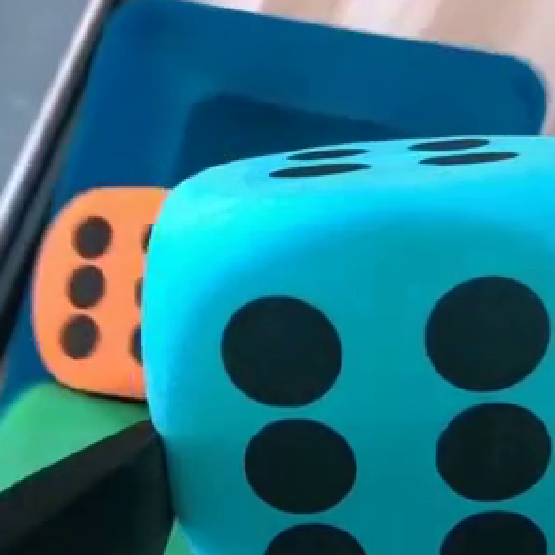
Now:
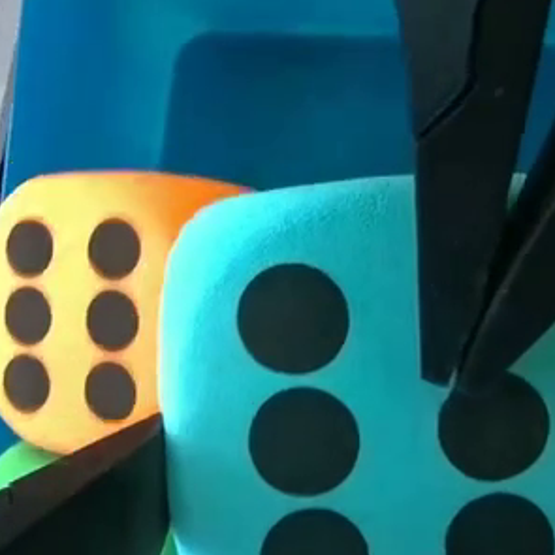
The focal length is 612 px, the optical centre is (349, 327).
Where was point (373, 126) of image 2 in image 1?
hidden
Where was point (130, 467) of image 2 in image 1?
on the gripper
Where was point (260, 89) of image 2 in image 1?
[259, 143]
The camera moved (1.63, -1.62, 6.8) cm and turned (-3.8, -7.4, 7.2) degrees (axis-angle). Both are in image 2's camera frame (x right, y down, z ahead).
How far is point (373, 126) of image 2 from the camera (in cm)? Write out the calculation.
In image 1: hidden, so can't triangulate
Depth by eye ≈ 22.5 cm
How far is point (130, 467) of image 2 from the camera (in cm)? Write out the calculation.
In image 1: it moves with the camera, so can't triangulate
Depth by eye ≈ 8.5 cm
